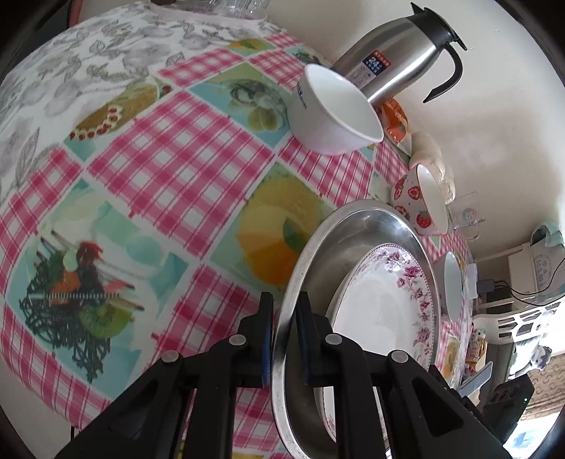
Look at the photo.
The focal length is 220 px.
- Range to the steel tray at (357, 226)? I need it in cm.
- Somewhere near 15.7 centimeters.
- What is the Euclidean distance between the steel tray at (357, 226) and the spot at pixel (168, 274)? I need it in cm.
- I get 13.9 centimeters.
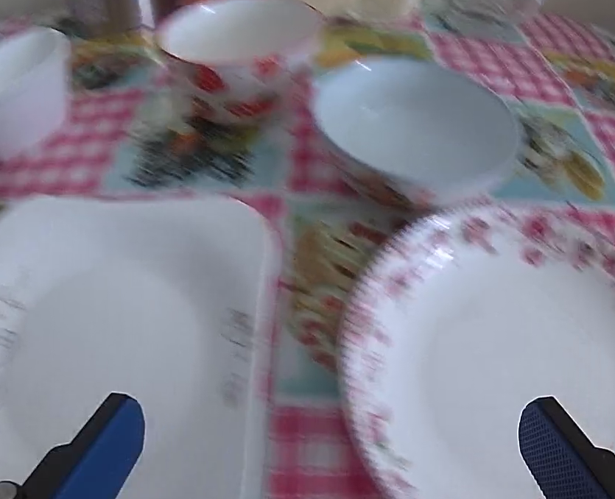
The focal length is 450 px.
- Range to the pale blue bowl at (420, 129)? I need it in cm.
- Somewhere near 25.6 centimeters.
- What is the Euclidean distance between the pale blue bowl at (420, 129) and the small white bowl at (7, 100)? I need it in cm.
- I get 27.5 centimeters.
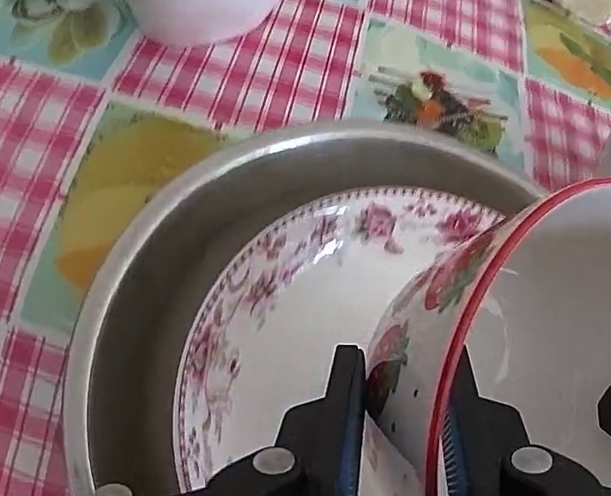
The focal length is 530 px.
- Range to the spot at pixel (166, 412)? I need it in cm.
- Somewhere near 14.2 centimeters.
- What is the Euclidean distance between the spot at pixel (289, 345) and the red-rimmed bowl at (607, 322)? I need it in cm.
- I get 10.8 centimeters.
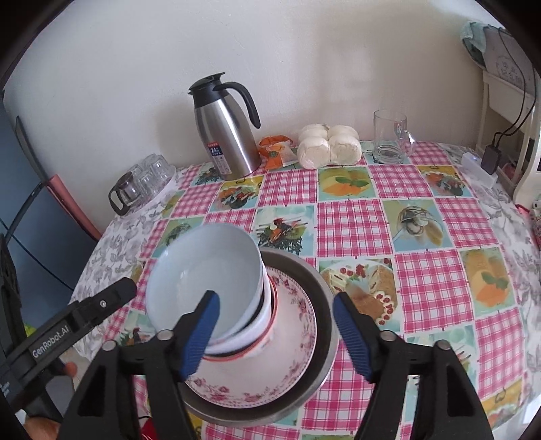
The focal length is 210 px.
- Range to the steel plate at (323, 305)? I need it in cm.
- Somewhere near 21.2 centimeters.
- What is the Euclidean distance between the pink floral plate at (291, 345) and the steel plate at (323, 305)? I need it in cm.
- I get 5.9 centimeters.
